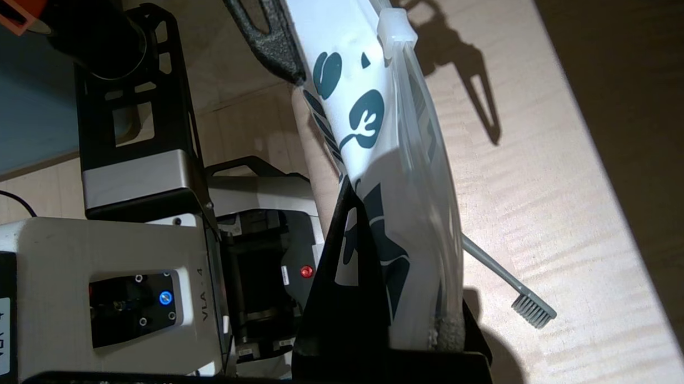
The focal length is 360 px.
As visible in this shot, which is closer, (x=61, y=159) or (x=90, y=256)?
(x=90, y=256)

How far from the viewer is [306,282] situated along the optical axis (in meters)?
0.80

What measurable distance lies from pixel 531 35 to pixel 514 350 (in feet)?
0.77

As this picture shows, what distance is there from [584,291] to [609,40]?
0.19 m

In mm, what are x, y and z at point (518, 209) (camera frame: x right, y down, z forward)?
(128, 13, 260)

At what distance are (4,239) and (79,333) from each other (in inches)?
3.04

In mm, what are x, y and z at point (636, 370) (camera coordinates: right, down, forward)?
(188, 114, 228)

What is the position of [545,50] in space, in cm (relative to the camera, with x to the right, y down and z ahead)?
(15.8, -11.0, 27.6)

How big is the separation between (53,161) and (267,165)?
35.65 inches

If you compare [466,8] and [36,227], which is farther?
[466,8]

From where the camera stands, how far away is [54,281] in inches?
9.20

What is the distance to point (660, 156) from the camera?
25.0cm

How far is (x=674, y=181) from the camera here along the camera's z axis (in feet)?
0.81

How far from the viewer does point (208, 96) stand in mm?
1206

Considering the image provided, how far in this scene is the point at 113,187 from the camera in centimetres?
46.2

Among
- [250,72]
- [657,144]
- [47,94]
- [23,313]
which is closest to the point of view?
[23,313]

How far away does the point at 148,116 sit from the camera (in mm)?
497

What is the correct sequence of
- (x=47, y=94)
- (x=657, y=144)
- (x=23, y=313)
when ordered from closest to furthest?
(x=23, y=313) < (x=657, y=144) < (x=47, y=94)

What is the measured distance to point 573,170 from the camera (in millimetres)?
258

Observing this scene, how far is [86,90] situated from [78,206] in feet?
3.08

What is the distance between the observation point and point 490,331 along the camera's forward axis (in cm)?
24.8

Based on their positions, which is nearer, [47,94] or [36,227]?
[36,227]

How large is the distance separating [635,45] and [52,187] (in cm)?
160.2
